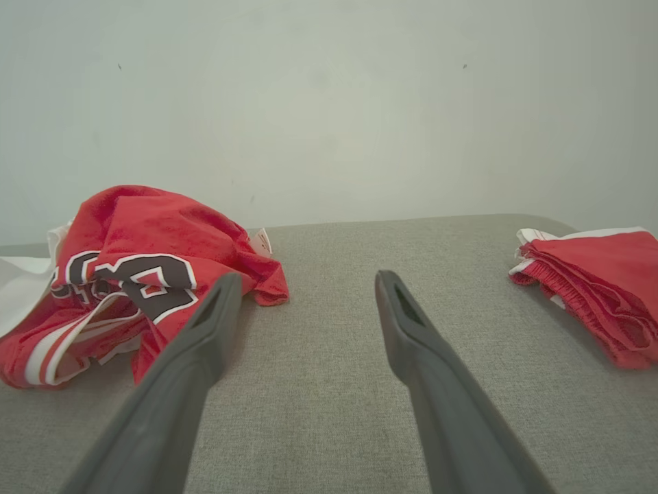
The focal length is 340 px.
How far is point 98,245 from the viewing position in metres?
0.21

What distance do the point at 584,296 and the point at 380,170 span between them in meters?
0.42

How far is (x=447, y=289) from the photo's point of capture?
1.018 feet

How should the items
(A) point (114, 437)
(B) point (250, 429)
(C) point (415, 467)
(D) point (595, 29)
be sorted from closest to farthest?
(A) point (114, 437) < (C) point (415, 467) < (B) point (250, 429) < (D) point (595, 29)

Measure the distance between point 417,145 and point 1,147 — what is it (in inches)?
30.15

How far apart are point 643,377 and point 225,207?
61.4cm

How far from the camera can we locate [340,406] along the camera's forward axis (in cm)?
20.9

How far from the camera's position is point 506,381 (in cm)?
21.9

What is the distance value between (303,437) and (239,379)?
0.06 meters

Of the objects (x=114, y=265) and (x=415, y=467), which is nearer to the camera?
(x=415, y=467)

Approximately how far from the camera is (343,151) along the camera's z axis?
0.60 meters

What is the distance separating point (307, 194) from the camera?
2.081 feet

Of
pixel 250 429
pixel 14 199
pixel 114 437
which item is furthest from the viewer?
pixel 14 199

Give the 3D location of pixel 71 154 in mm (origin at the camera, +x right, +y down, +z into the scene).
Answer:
(-474, -171, 608)

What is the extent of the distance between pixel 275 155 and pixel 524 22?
0.43 meters

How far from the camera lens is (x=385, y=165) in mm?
611

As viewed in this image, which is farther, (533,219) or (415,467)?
(533,219)

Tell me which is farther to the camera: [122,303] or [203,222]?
[203,222]

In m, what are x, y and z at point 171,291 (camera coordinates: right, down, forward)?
(-0.098, 0.028, 0.205)

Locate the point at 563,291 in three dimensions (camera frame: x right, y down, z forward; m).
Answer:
(0.179, 0.034, 0.255)

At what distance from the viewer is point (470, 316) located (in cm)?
27.6

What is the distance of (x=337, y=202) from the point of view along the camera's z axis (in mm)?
639

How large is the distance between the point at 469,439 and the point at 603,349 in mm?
252
